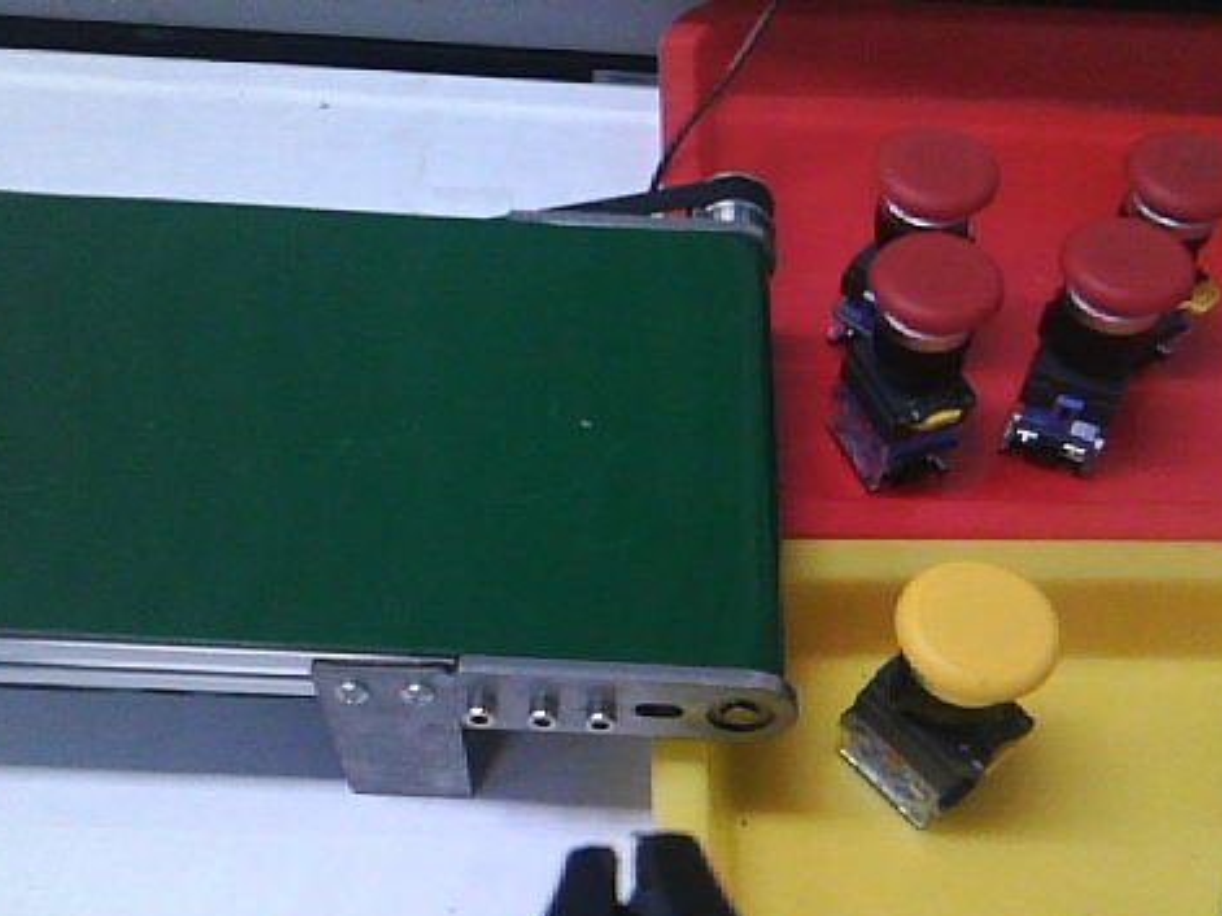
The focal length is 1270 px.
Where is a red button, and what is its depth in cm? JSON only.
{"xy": [937, 284], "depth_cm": 35.7}
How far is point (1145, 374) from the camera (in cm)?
44.5
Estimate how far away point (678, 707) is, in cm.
30.1
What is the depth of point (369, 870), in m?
0.341
